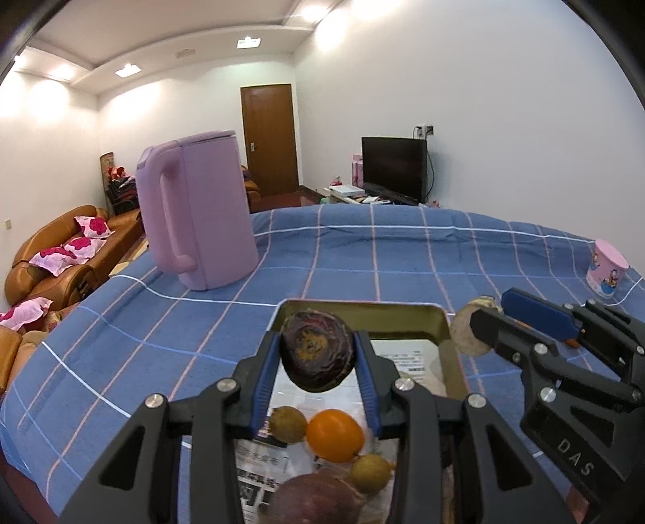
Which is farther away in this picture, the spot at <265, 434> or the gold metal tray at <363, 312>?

The gold metal tray at <363, 312> is farther.

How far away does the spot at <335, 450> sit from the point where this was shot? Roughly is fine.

The spot at <335, 450> sits about 0.12 m away.

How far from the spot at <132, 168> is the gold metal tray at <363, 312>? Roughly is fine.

It comes to 4.53 m.

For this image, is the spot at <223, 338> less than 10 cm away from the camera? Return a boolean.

False

